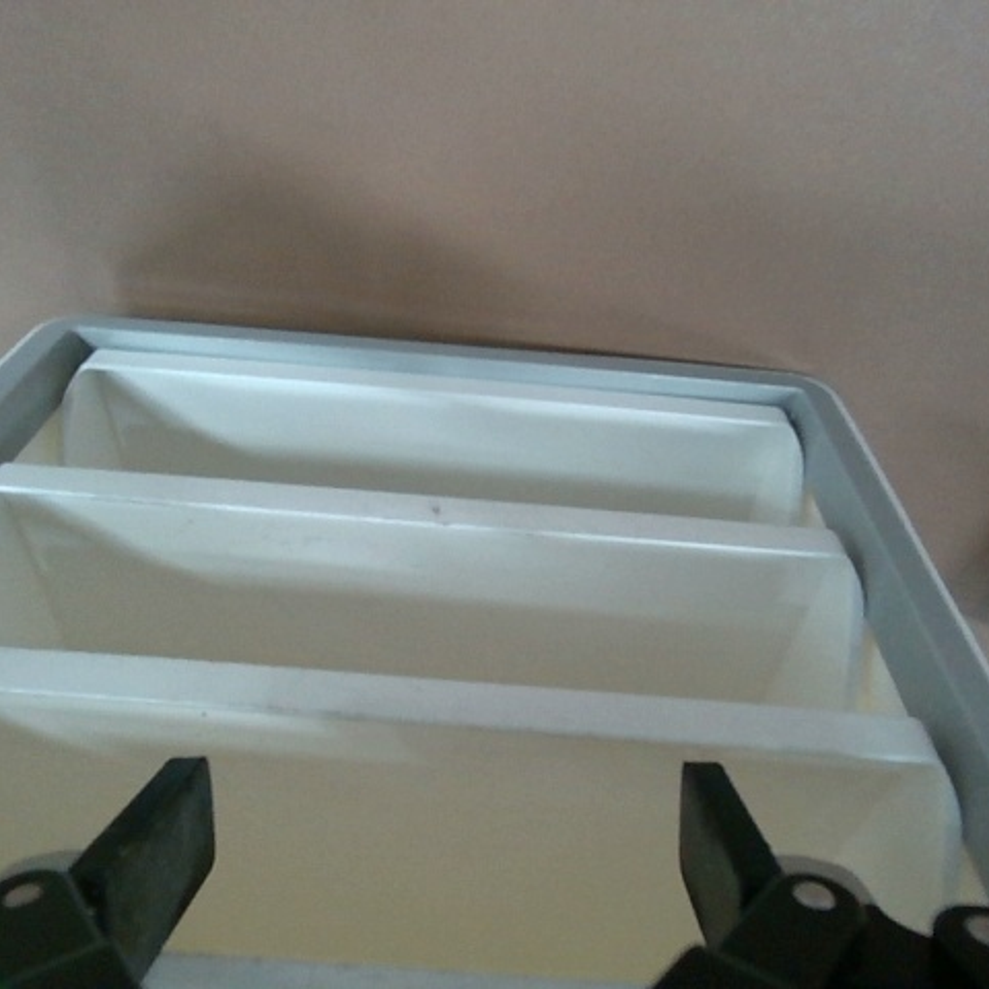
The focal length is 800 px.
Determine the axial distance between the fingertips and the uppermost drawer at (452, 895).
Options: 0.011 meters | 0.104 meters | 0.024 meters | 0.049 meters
0.049 meters
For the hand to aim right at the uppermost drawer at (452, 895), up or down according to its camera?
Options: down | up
down
